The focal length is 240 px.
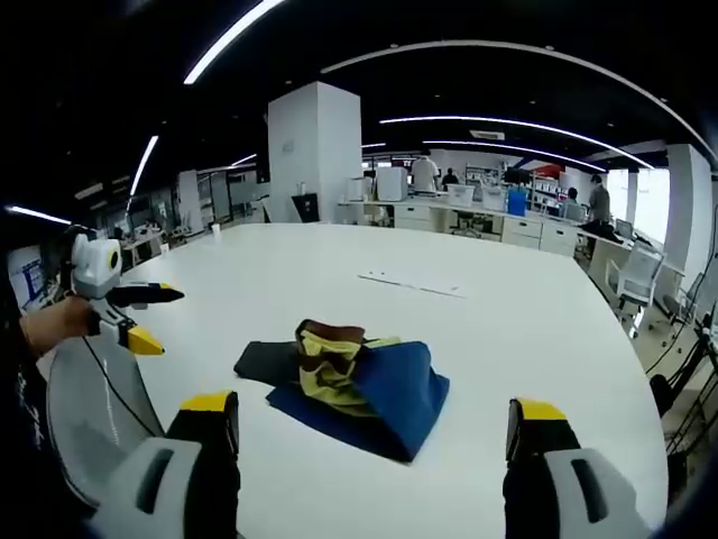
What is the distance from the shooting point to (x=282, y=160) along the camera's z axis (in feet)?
9.017

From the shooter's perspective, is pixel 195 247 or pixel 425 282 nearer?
pixel 425 282

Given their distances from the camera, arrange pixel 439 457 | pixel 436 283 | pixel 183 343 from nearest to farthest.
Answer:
pixel 439 457, pixel 183 343, pixel 436 283

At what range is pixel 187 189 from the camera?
4.185 m

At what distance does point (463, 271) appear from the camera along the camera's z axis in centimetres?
65.5

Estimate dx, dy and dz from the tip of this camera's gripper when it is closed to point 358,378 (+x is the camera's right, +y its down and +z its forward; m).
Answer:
(-0.025, 0.043, 0.117)

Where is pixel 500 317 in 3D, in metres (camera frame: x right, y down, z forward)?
(0.266, 0.059, 0.429)

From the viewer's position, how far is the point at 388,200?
2485mm

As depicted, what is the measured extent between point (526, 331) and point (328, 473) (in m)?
0.407

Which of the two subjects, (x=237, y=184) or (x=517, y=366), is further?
(x=237, y=184)

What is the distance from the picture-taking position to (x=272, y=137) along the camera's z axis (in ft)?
8.766

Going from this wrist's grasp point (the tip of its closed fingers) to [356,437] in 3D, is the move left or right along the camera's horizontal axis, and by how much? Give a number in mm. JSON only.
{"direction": "left", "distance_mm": 28}

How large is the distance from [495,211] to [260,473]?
8.062 feet

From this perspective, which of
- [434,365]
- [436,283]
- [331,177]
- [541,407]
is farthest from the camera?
[331,177]

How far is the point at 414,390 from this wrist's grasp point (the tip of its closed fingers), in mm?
130

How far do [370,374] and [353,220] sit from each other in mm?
3181

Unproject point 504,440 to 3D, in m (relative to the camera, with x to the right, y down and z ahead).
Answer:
(0.154, 0.175, 0.198)

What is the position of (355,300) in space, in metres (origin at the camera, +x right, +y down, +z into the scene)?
(-0.034, 0.026, 0.523)

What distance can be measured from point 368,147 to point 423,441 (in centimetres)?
692.8

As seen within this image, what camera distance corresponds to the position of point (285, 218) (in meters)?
1.965

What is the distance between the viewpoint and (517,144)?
446.2cm

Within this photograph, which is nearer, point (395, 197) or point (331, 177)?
point (395, 197)

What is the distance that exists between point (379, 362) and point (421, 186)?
4.405 meters

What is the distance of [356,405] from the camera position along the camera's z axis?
0.824ft

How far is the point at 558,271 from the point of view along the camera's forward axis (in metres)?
0.642

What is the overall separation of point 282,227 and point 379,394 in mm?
1433

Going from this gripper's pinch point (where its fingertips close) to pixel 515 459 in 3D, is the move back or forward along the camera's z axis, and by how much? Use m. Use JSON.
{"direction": "back", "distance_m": 0.072}
